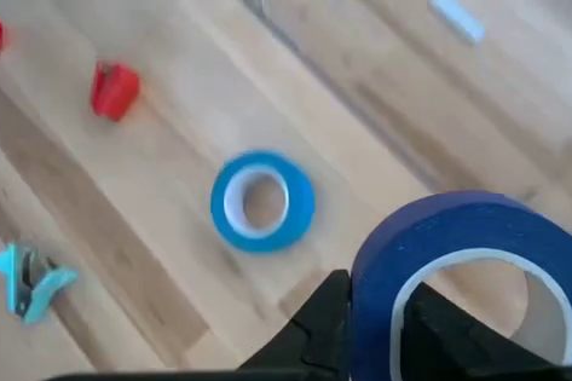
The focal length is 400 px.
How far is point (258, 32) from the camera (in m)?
0.272
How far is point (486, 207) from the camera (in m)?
0.088
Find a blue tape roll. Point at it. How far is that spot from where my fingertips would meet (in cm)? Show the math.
Where the fingertips would meet: at (374, 287), depth: about 10.9 cm
Blue tape roll: at (259, 163), depth: about 24.0 cm
Ahead = object depth - fingertip depth = 24.0 - 10.9 = 13.1 cm
Right of the fingertips: about -5.7 cm
Down from the fingertips: about -5.3 cm
Total distance = sqrt(ahead^2 + right^2 + down^2) = sqrt(13.1^2 + (-5.7)^2 + (-5.3)^2) = 15.2 cm
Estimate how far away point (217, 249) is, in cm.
26.9
